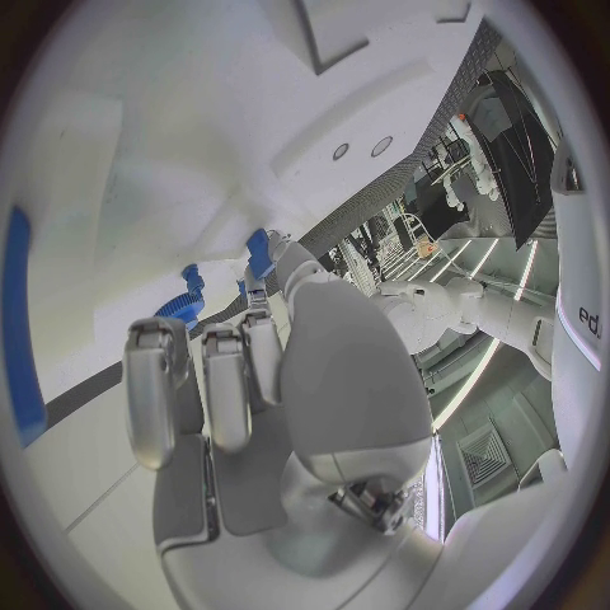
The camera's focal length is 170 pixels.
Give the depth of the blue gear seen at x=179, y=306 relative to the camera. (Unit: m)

0.139 meters

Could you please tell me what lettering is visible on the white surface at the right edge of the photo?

Dark letters reading "ed."

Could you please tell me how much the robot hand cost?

I'm sorry, but the photo can't show what the robot hand cost.

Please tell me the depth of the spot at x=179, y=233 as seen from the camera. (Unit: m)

0.079 meters

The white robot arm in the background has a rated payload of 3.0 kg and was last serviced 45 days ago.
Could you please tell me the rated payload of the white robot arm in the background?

The rated payload of the white robot arm is 3.0 kg.

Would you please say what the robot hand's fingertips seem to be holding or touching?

The fingertips seem to be holding or touching a small blue piece.

